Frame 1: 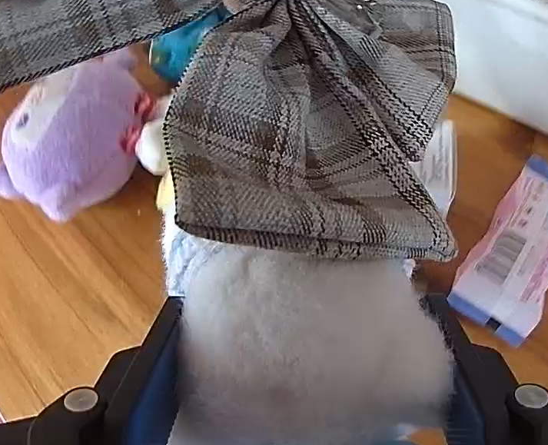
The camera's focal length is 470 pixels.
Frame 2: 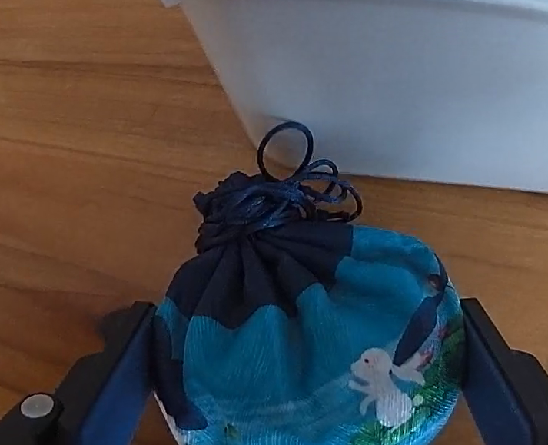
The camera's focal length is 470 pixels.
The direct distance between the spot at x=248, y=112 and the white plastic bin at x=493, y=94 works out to 58 millimetres.
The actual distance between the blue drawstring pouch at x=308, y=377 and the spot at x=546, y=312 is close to 76 millimetres.
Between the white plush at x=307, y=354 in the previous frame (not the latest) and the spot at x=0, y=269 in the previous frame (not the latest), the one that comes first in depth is the white plush at x=307, y=354 in the previous frame (not the latest).
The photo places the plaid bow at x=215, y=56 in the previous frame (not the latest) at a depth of 114 millimetres.
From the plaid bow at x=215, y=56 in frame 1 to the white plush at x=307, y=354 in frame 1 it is 74 millimetres.
